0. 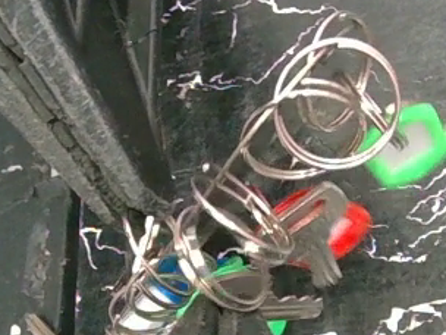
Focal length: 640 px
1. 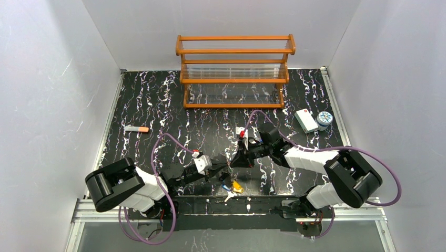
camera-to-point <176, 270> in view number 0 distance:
14.3 cm.
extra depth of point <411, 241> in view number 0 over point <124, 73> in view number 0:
7.0 cm.
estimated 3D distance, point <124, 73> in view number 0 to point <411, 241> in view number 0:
11.8 cm.
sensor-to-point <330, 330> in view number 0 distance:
20.9 cm.
